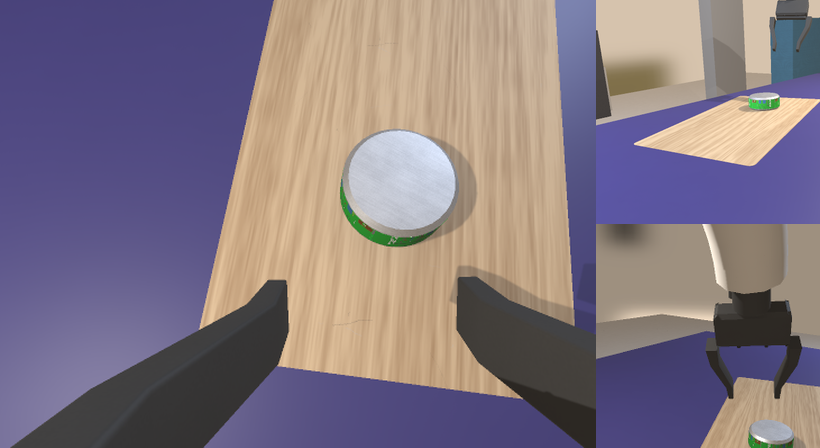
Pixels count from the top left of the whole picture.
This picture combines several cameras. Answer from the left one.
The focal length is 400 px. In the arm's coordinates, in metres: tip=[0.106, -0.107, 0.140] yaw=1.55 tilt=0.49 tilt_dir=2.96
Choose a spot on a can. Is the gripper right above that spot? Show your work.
Can: at (397, 187)
Where the gripper would land: (341, 330)
Gap right in the image ≈ 0.039 m
Gap up in the image ≈ 0.096 m
Image right, in the arm's axes = (cos(yaw), sin(yaw)) = (cos(1.55), sin(1.55)) = (0.021, 1.000)
Image up, in the arm's axes = (-sin(yaw), cos(yaw)) = (-1.000, 0.021)
Move = gap right × image right + gap up × image up = 0.039 × (0.021, 1.000) + 0.096 × (-1.000, 0.021) = (-0.095, 0.041) m
Goal = tip + move = (0.106, -0.107) + (-0.095, 0.041) = (0.011, -0.066) m
Length of the move = √((-0.095)² + 0.041²) = 0.103 m
Lined up (within 0.02 m)? 0.103 ≥ 0.02, so no
